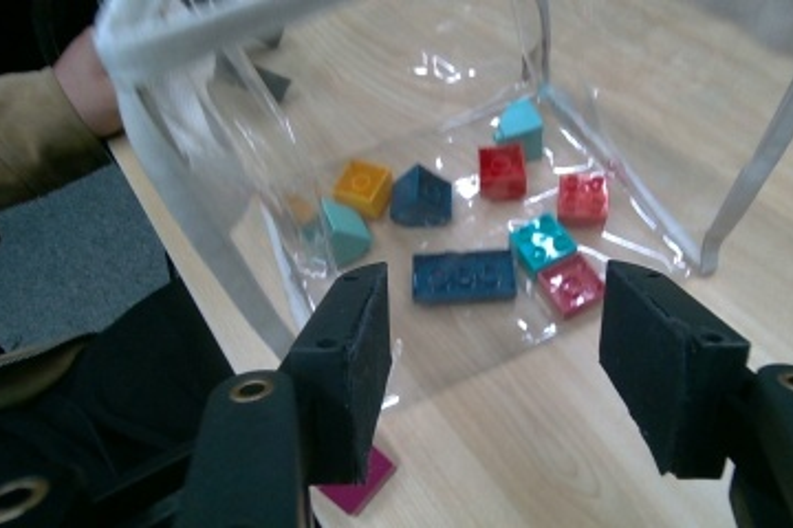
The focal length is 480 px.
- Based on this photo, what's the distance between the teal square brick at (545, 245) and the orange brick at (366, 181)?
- 12.9 centimetres
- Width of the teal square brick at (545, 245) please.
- 3.3 centimetres
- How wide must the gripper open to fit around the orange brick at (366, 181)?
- 3.6 centimetres
